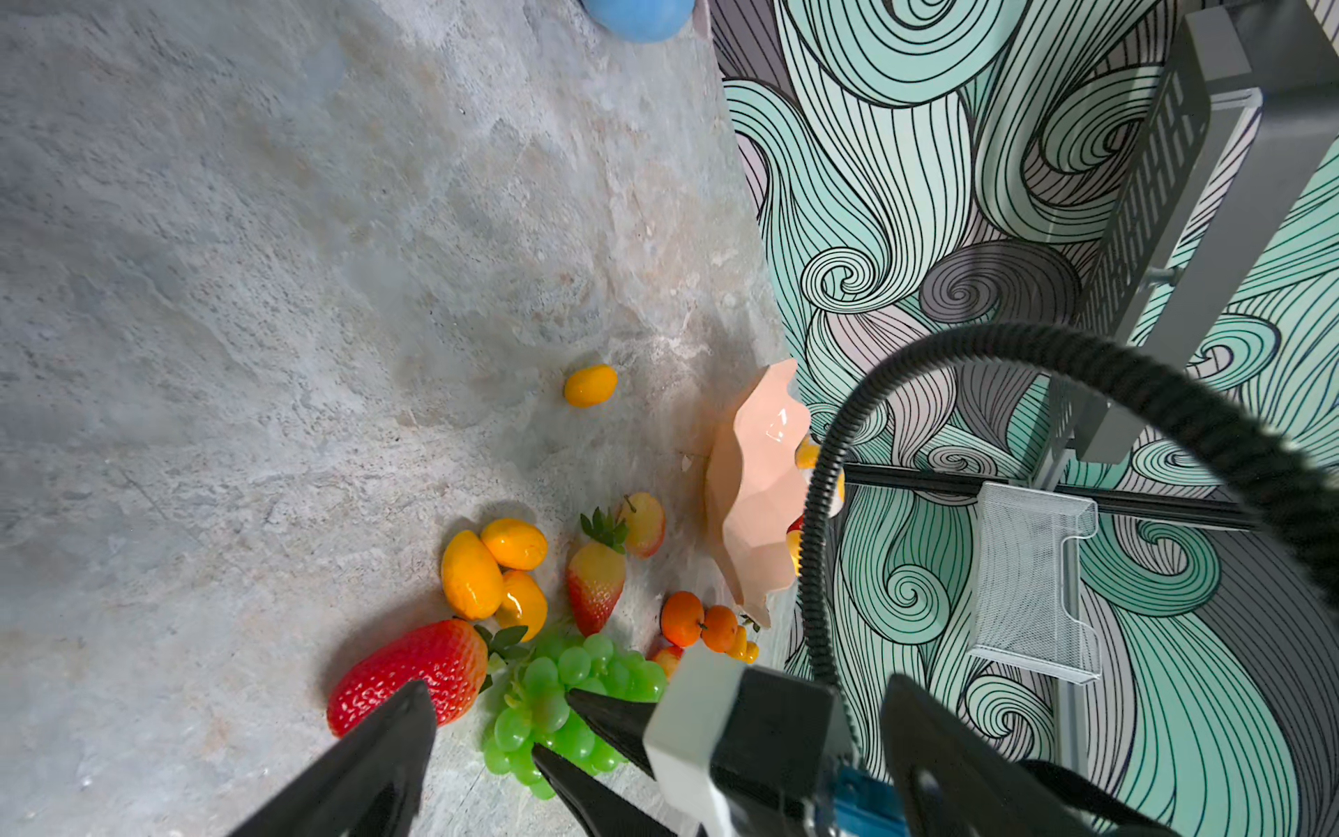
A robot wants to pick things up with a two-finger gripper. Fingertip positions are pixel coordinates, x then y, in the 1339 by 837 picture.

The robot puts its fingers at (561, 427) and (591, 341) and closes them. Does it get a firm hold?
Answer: Yes

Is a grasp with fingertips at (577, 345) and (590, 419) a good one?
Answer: Yes

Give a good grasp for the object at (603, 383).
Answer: [[570, 349], [586, 420]]

